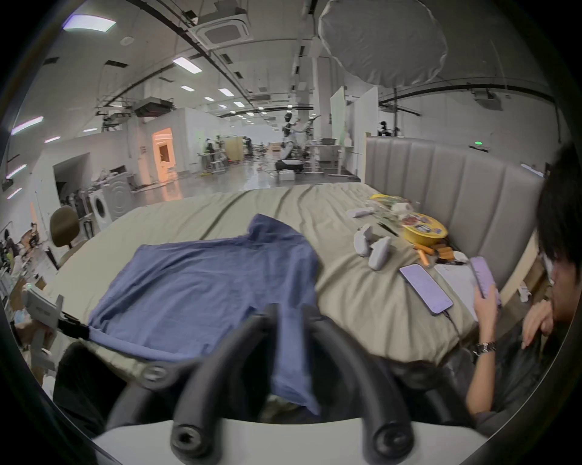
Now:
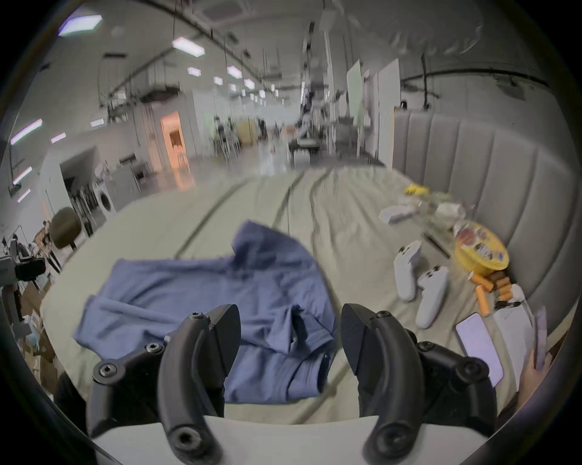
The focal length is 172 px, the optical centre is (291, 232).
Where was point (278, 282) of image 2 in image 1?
[280, 247]
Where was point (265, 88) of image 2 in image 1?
[254, 108]
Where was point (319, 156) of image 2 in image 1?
[303, 174]
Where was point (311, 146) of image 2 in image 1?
[296, 165]
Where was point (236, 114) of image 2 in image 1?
[224, 132]
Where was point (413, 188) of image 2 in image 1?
[377, 195]
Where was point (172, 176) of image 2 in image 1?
[160, 189]
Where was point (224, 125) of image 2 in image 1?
[213, 142]
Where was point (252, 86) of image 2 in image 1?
[241, 106]
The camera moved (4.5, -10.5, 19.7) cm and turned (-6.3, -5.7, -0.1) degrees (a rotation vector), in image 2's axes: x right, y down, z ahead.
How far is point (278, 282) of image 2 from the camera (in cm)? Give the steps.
Same point in image 1: (280, 247)
Lens distortion: small
Without the rotation = (280, 247) rotated by (6.3, 5.7, 0.1) degrees = (297, 228)
Shift in y = 228 − 282 = -54 px
Pixels from centre = 228 − 232 = -4 px
Depth = (focal length × move down − pixels from centre × move ahead) / shift = (172 × (-10.5) − (-4) × 19.7) / (-54) = (-1806 − (-78.8)) / (-54) = -1727.2 / (-54) = 32.0 cm
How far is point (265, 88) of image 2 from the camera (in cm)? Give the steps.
Same point in image 1: (254, 108)
Lens distortion: too large to triangulate
Estimated depth ≈ 508.8 cm
